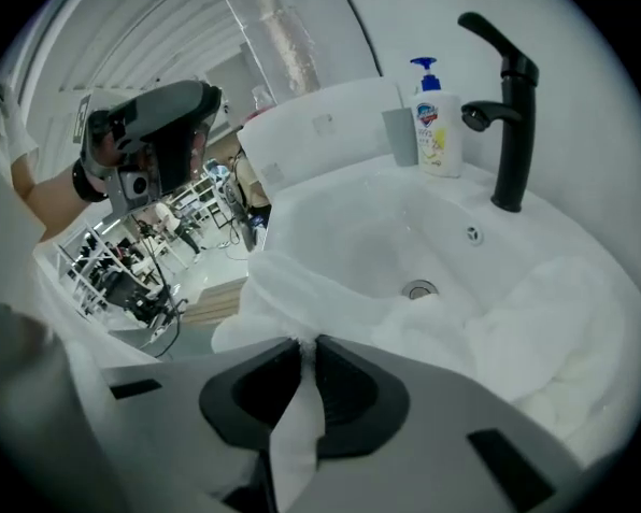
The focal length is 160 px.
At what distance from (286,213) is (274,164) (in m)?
0.261

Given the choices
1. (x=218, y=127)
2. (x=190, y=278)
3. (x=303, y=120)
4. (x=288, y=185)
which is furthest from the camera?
(x=218, y=127)

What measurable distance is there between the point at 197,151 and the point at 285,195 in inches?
11.19

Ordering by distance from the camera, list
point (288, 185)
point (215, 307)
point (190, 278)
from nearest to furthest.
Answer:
point (288, 185) < point (215, 307) < point (190, 278)

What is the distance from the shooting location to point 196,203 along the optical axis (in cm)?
376.1

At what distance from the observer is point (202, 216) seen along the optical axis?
13.422 feet

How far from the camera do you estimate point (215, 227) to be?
12.951 feet

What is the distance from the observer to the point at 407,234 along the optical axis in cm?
32.7

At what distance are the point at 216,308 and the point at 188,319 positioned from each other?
1.478ft

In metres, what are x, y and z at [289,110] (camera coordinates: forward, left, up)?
(0.367, 0.083, 0.425)

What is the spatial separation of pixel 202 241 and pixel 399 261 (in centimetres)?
459.8

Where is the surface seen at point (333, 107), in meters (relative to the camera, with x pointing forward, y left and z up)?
(0.367, -0.044, 0.431)

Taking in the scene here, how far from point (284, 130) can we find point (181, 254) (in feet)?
14.225

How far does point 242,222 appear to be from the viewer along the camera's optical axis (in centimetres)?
143.3

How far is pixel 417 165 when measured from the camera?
301 mm

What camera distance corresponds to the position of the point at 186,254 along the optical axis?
10.505 feet

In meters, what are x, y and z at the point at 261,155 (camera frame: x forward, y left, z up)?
(0.437, 0.180, 0.317)

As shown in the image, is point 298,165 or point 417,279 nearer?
point 417,279

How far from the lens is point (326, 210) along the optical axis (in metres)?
0.360

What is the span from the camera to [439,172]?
235 millimetres

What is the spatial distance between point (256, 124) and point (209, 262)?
303.5cm

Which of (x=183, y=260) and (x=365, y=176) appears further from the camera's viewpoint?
(x=183, y=260)

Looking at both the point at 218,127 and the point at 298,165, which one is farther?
the point at 218,127
